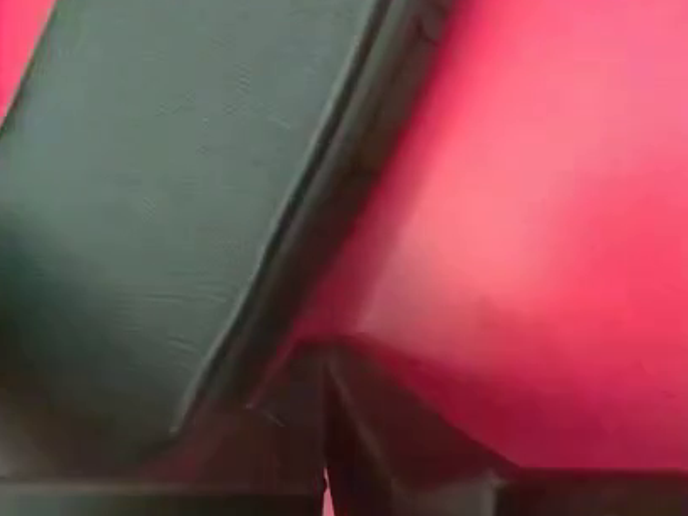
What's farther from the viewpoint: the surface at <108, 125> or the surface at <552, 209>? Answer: The surface at <108, 125>, I'd say.
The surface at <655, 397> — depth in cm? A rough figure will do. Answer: Close to 9cm.
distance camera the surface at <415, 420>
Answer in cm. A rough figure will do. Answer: 7cm, roughly.
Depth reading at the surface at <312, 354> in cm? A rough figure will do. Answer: It's roughly 10cm from the lens.
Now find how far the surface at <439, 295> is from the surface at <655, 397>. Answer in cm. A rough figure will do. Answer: approx 4cm
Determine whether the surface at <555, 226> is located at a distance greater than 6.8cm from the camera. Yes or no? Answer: yes
